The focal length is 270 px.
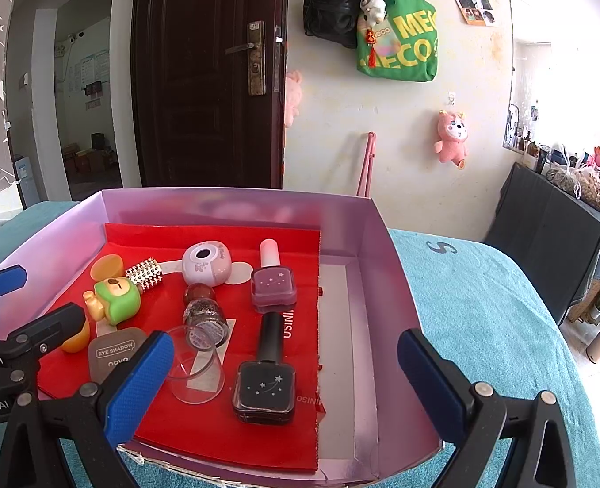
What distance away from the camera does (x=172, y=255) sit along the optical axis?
261 mm

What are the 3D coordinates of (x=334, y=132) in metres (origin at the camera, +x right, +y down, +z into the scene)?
(0.153, -0.483, 1.100)

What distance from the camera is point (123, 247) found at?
0.874 feet

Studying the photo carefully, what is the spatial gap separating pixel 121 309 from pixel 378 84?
1.166 meters

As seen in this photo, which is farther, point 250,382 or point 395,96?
point 395,96

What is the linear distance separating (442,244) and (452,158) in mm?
904

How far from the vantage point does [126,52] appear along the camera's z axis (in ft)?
2.973

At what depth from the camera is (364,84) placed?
970 millimetres

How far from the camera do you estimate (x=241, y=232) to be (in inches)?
10.35

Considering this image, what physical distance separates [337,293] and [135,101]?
1348mm

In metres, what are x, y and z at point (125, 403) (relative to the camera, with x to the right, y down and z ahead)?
(-0.052, 0.048, 0.059)

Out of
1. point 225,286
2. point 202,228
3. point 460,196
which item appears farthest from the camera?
point 460,196

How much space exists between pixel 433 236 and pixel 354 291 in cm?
17.4

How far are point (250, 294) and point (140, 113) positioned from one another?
1.262m

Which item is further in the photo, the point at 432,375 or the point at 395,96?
the point at 395,96

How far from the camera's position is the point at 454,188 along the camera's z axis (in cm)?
113.6

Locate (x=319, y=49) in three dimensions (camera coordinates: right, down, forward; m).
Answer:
(0.092, -0.803, 0.906)

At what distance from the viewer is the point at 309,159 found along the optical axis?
1.177m

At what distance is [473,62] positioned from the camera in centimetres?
81.9

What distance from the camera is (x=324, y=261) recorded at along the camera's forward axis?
0.271 meters

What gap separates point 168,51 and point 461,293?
1.220m

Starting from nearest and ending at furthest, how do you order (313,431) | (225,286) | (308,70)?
(313,431) < (225,286) < (308,70)

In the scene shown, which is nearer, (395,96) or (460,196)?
(395,96)
